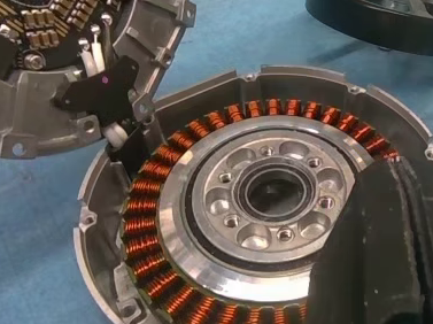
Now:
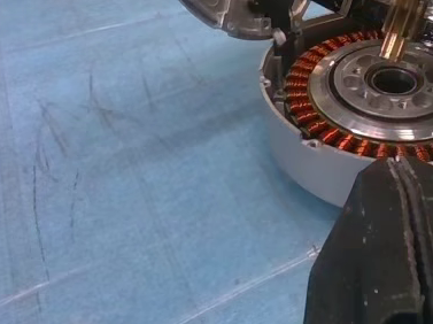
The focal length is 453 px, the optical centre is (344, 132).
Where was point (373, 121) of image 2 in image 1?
[246, 275]
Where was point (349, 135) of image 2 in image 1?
[210, 304]
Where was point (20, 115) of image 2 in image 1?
out of view
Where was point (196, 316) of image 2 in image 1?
out of view
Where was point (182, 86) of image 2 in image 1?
out of view
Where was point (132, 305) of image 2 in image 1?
out of view
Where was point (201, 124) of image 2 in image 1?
[17, 254]
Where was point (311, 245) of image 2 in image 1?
out of view
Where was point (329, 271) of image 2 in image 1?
on the gripper
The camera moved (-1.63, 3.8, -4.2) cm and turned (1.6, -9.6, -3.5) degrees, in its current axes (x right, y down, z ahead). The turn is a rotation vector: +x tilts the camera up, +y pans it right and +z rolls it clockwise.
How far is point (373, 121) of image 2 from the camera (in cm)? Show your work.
Same point in image 1: (246, 275)
Lens distortion: small
Corrected for the turn = (246, 275) rotated by (-1.6, 9.6, 3.5) degrees = (314, 282)
Parallax in y = 282 - 121 = 161 px
Pixels from centre = 282 - 132 = 150 px
Depth = (focal length * move down - pixels from centre * move ahead) / parallax = (453 * 3.8 - 150 * (-4.2)) / 161 = (1721.4 - (-630)) / 161 = 2351.4 / 161 = 14.6 cm
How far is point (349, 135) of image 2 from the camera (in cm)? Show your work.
Same point in image 1: (210, 304)
Lens distortion: small
Corrected for the turn = (210, 304) rotated by (-1.6, 9.6, 3.5) degrees = (278, 306)
Parallax in y = 306 - 135 = 171 px
Pixels from centre = 306 - 132 = 174 px
Depth = (focal length * move down - pixels from centre * move ahead) / parallax = (453 * 3.8 - 174 * (-4.2)) / 171 = (1721.4 - (-730.8)) / 171 = 2452.2 / 171 = 14.3 cm
